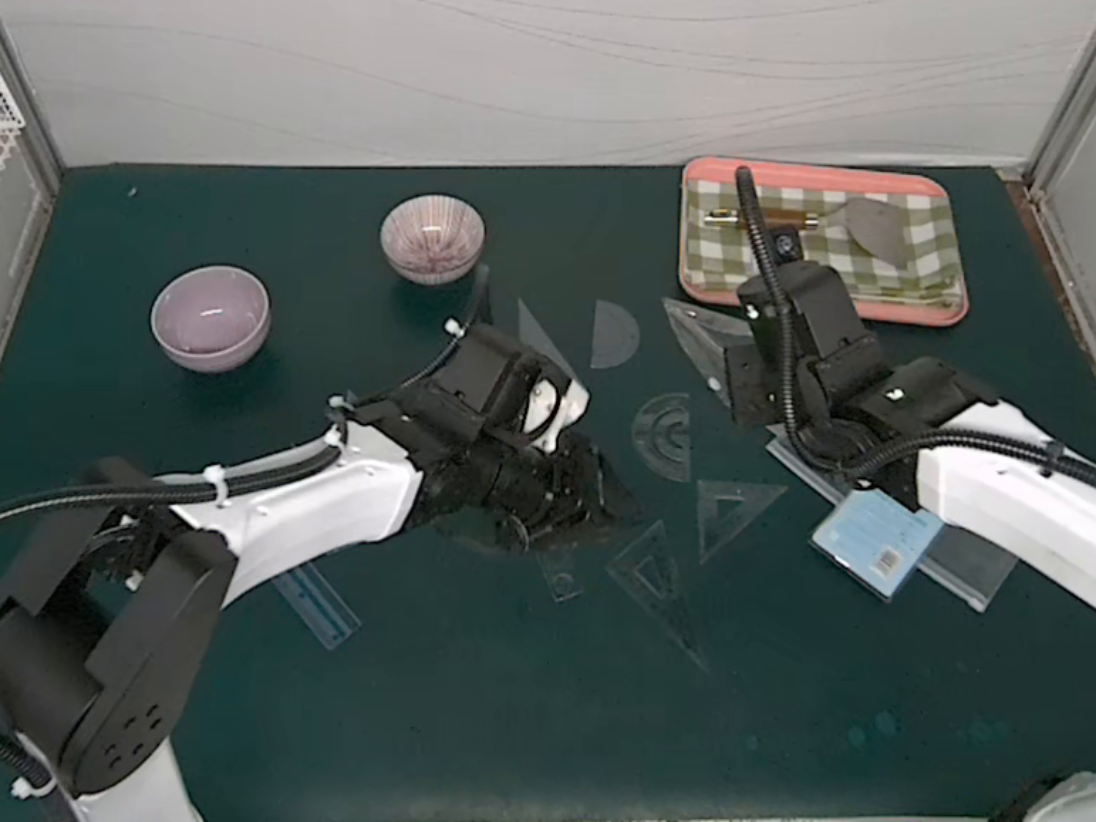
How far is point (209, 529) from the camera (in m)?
0.50
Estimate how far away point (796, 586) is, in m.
0.91
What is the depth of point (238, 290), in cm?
105.4
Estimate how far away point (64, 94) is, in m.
1.17
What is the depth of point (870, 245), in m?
1.16
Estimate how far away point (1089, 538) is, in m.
0.51
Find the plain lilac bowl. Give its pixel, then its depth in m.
(208, 317), 1.073 m
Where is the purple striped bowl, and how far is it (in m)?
(432, 239), 1.155 m
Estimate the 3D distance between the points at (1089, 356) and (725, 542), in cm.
46.7
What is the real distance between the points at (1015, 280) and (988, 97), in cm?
21.7
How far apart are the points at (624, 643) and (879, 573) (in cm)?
23.4
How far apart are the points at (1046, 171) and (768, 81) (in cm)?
36.4
